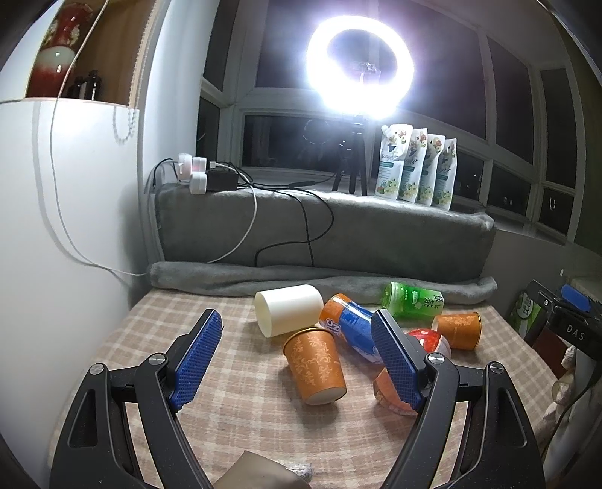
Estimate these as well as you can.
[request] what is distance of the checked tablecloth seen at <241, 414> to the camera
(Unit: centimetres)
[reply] 22.1cm
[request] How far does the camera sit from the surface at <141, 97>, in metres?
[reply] 0.346m
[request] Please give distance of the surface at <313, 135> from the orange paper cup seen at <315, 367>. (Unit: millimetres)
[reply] 1179mm
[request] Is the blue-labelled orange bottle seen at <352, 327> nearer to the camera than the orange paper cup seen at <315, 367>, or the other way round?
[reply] the orange paper cup
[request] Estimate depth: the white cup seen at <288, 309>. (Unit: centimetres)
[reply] 34.3cm
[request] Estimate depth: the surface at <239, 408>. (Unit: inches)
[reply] 9.0in
